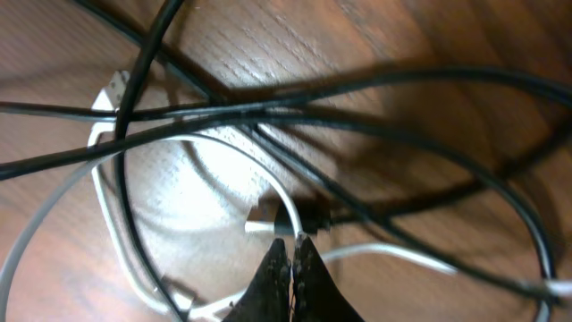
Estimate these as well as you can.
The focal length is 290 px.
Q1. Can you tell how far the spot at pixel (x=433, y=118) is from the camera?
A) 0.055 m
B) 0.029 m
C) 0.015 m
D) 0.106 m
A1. D

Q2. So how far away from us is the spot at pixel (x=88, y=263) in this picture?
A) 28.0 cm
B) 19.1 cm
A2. B

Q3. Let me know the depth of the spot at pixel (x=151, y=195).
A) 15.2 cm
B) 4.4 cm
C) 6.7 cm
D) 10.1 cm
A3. A

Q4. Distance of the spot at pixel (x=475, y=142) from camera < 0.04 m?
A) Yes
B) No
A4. B

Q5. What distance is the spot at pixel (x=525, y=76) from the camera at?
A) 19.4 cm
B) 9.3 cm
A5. B

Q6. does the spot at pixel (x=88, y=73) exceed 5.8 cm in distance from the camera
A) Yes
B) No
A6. A

